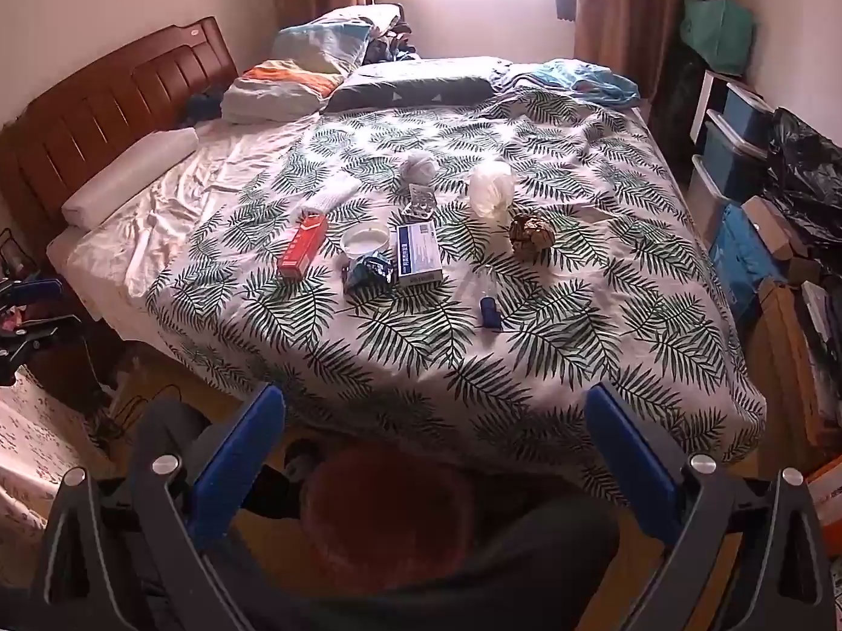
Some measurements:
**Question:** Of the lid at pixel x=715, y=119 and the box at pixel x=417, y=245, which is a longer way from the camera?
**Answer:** The lid.

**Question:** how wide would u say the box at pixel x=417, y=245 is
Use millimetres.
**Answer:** 71 millimeters.

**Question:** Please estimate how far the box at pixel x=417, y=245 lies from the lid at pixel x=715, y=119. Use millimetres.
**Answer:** 1621 millimeters.

